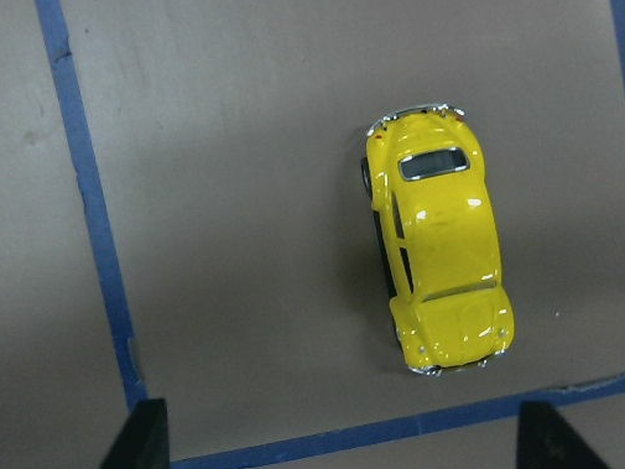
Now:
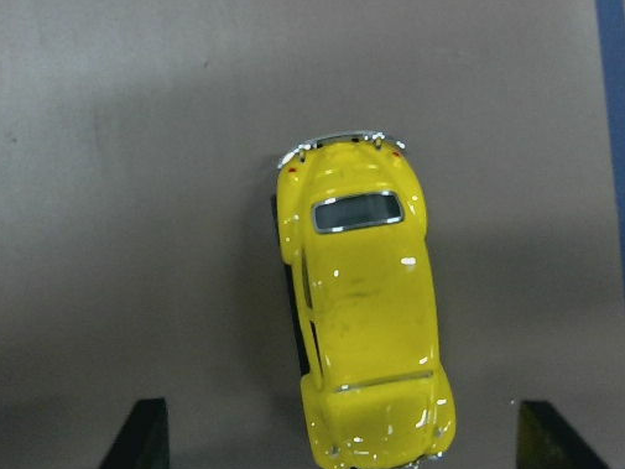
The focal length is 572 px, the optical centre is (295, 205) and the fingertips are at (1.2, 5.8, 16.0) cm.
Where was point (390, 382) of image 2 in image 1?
[464, 292]
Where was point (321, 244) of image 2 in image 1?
[408, 188]
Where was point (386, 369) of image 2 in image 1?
[461, 282]
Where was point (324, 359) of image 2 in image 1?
[415, 278]
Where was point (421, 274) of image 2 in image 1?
[485, 209]
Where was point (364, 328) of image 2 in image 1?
[445, 248]
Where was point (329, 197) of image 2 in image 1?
[410, 154]
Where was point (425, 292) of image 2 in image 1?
[488, 222]
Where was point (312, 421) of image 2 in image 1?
[403, 330]
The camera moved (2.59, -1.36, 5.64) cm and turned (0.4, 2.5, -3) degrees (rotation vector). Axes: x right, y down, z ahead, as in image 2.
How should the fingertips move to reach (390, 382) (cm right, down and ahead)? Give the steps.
Same point in image 1: (464, 292)
Lens distortion: small
Without the rotation = (464, 292) rotated by (-0.4, -2.5, 3) degrees = (433, 303)
Parallax in y = 303 − 382 = -79 px
Pixels from centre = 303 − 205 = 98 px
Depth = (focal length × move down − pixels from centre × move ahead) / parallax = (572 × (-1.36) − 98 × 5.64) / (-79) = (-777.92 − 552.72) / (-79) = -1330.64 / (-79) = 16.8 cm
Right of the camera = (x − centre x) × depth / focal length = (390 − 295) × 16.8 / 572 = 2.8 cm
Down from the camera = (y − centre y) × depth / focal length = (382 − 205) × 16.8 / 572 = 5.2 cm
Offset = (right, down, depth) − fingertips = (2.8, 5.2, 16.8) − (1.2, 5.8, 16.0) = (1.6, -0.6, 0.8) cm
Between the fingers? maybe
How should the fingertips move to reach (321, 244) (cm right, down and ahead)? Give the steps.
Same point in image 1: (408, 188)
Lens distortion: small
Without the rotation = (408, 188) rotated by (-0.4, -2.5, 3) degrees = (383, 197)
Parallax in x = 383 − 321 = 62 px
Pixels from centre = 383 − 295 = 88 px
Depth = (focal length × move right − pixels from centre × move ahead) / parallax = (572 × 2.59 − 88 × 5.64) / 62 = (1481.48 − 496.32) / 62 = 985.16 / 62 = 15.9 cm
Right of the camera = (x − centre x) × depth / focal length = (321 − 295) × 15.9 / 572 = 0.7 cm
Down from the camera = (y − centre y) × depth / focal length = (244 − 205) × 15.9 / 572 = 1.1 cm
Offset = (right, down, depth) − fingertips = (0.7, 1.1, 15.9) − (1.2, 5.8, 16.0) = (-0.5, -4.7, -0.1) cm
Between the fingers? no
